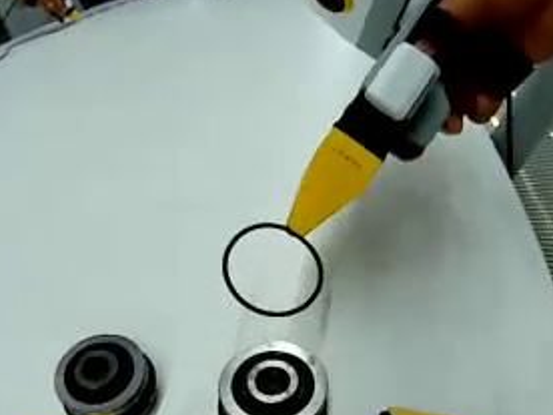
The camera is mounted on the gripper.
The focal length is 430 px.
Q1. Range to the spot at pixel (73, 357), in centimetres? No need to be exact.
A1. 16 centimetres

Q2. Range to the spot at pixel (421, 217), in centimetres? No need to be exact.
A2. 26 centimetres

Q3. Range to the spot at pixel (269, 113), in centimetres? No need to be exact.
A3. 40 centimetres

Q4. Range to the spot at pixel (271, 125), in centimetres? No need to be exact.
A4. 37 centimetres

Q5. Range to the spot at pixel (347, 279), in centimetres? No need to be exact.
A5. 22 centimetres

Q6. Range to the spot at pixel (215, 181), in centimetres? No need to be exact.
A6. 30 centimetres

